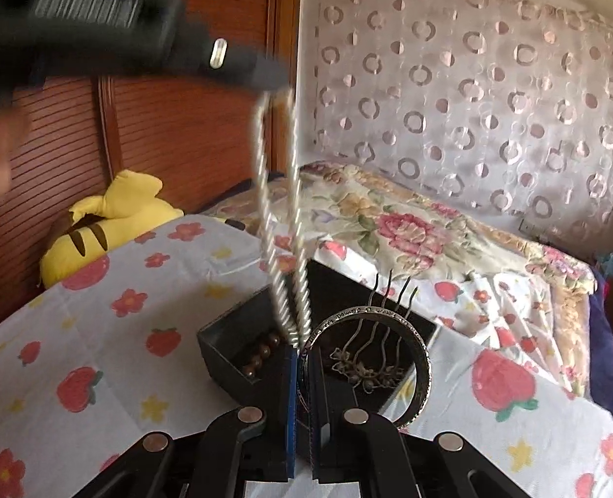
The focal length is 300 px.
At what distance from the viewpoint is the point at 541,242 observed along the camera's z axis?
4.928 feet

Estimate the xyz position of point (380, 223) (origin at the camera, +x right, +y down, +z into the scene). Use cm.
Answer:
(25.4, -9.1, 102.3)

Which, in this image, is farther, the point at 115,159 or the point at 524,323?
the point at 115,159

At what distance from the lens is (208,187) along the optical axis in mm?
1083

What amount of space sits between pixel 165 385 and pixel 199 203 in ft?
3.111

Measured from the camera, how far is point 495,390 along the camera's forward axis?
21.4 centimetres

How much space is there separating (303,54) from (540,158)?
1725mm

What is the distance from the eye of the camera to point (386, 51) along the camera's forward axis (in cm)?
159.2

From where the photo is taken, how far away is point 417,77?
158.0 centimetres

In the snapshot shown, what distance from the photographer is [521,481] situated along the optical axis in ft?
0.445

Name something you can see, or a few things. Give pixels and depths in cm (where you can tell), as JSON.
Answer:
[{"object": "black jewelry box", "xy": [230, 347], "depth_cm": 22.6}, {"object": "silver bangle", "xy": [422, 367]}, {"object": "necklace", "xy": [279, 225]}, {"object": "bed", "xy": [427, 239], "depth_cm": 96.5}, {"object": "white strawberry-print cloth", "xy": [107, 343], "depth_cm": 24.1}, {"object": "metal hair comb", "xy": [370, 367], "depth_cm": 22.3}]

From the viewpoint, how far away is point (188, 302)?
296mm

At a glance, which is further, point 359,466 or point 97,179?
point 97,179

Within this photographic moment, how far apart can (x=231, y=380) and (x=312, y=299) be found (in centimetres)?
11.2

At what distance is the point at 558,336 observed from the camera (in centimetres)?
58.8

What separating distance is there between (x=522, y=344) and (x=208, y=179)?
1.118 metres

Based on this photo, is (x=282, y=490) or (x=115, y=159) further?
(x=115, y=159)

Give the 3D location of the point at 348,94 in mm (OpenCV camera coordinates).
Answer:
(288, -1070, 1882)
